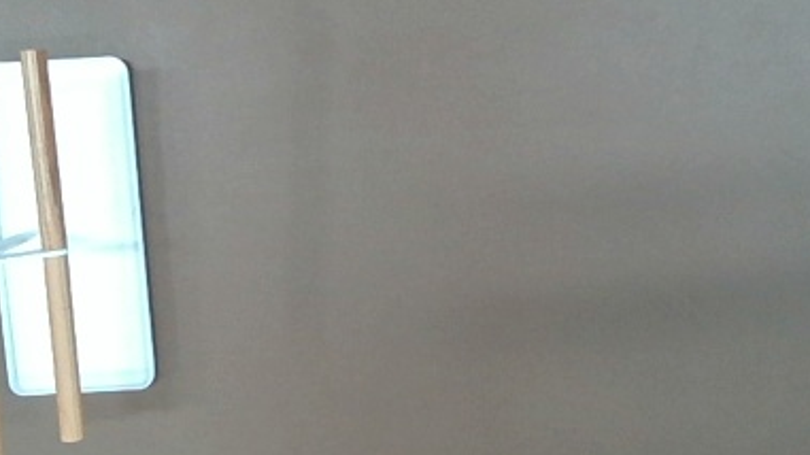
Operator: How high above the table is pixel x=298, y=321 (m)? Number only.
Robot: 0.000
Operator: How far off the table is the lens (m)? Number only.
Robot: 0.598
